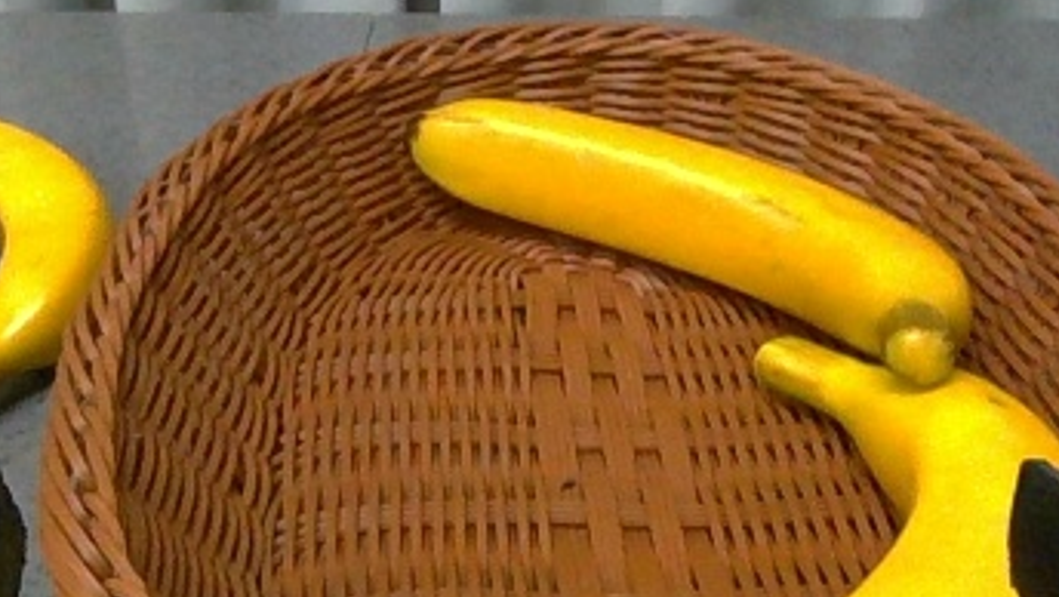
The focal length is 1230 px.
How wide is the slim banana @ <697, 207>, for grasping purposes (mm)? Return JSON.
=> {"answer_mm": 39}
Figure out whether the wicker basket or the slim banana @ <697, 207> is nearer the camera. Return JSON.
=> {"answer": "wicker basket"}
Give the true size of the slim banana @ <697, 207> along its longest axis. Use mm. Return JSON.
=> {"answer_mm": 174}
how far the slim banana @ <697, 207> from the wicker basket @ <429, 493>
Use mm. Return JSON.
=> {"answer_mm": 123}
